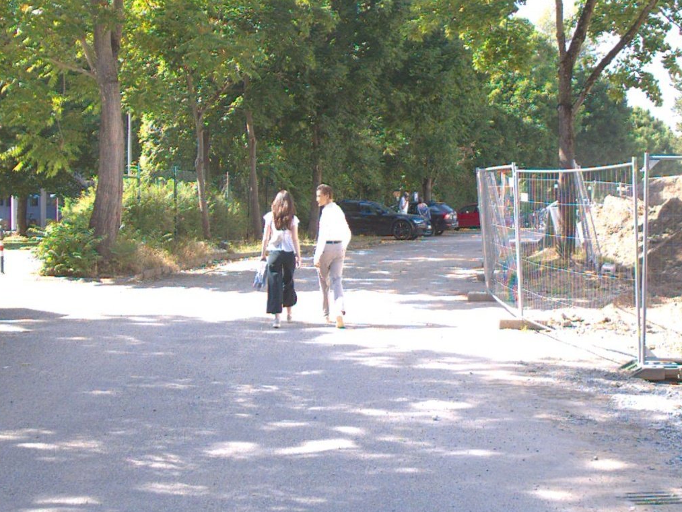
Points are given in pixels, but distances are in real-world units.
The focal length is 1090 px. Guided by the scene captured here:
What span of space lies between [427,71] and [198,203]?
9.15 m

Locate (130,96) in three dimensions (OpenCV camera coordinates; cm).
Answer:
(-446, -322, 2293)

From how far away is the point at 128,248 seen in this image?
68.4ft

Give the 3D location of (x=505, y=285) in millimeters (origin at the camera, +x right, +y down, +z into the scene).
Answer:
(2914, 505, 19360)

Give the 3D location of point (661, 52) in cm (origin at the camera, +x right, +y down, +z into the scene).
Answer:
(727, -441, 2466)

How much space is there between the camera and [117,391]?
355 inches

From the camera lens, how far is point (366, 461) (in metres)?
6.82

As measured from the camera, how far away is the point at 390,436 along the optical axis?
7534 mm

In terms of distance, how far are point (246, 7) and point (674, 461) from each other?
1950cm

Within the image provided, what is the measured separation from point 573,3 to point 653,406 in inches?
737

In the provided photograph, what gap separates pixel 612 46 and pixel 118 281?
10.3m

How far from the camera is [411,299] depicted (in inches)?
687

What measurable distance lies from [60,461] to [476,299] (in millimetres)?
11338

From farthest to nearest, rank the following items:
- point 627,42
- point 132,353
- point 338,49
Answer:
point 338,49 > point 627,42 > point 132,353

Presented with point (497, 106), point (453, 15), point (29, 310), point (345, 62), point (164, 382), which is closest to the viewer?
point (164, 382)

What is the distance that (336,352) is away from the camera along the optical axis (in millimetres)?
11566

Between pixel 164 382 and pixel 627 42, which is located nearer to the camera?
pixel 164 382

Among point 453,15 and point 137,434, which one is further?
point 453,15

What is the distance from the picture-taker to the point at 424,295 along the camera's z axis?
1798 centimetres

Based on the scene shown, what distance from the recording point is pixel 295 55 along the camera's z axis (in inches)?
1003

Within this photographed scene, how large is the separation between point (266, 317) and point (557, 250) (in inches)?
353

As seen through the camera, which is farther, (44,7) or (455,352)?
(44,7)

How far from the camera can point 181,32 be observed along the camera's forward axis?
894 inches
